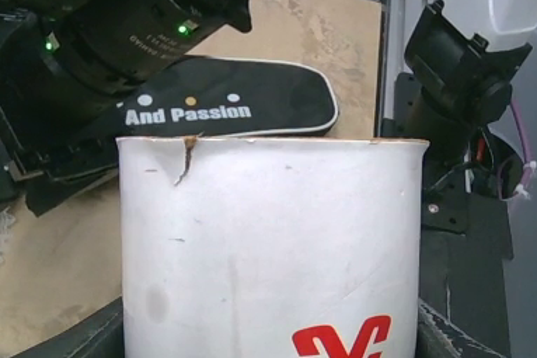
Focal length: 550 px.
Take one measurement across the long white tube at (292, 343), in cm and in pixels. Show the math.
Physical size ≈ 5.6 cm
Edges: (125, 343), (415, 343)
Size in the image = 415 − 125 = 290 px
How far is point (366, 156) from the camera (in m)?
0.091
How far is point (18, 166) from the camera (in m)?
0.257
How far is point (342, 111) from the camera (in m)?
0.553
